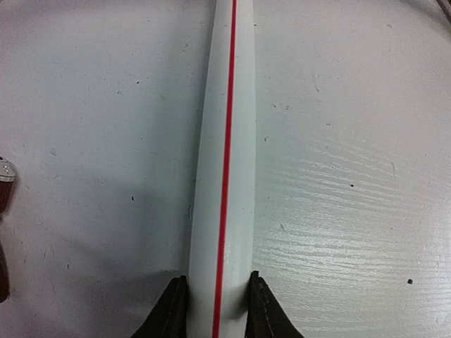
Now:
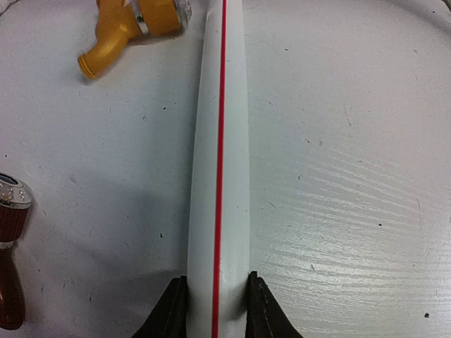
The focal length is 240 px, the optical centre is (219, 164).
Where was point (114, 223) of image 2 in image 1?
[90, 190]
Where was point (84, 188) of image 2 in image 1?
[64, 160]
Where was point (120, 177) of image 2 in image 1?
[96, 147]
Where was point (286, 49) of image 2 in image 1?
[254, 25]
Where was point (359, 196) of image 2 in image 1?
[328, 156]
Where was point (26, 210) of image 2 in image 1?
[10, 184]
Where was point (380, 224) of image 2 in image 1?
[352, 185]
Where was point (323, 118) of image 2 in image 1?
[290, 85]
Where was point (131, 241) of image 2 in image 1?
[105, 205]
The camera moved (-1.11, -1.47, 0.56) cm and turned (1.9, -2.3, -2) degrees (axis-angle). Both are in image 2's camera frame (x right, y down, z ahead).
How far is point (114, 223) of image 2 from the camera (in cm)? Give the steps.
Same point in image 1: (90, 190)
Lens distortion: too large to triangulate
Depth by eye ≈ 11.1 cm
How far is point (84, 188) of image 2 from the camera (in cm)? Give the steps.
Same point in image 1: (64, 160)
Lens distortion: too large to triangulate
Depth by eye ≈ 11.8 cm
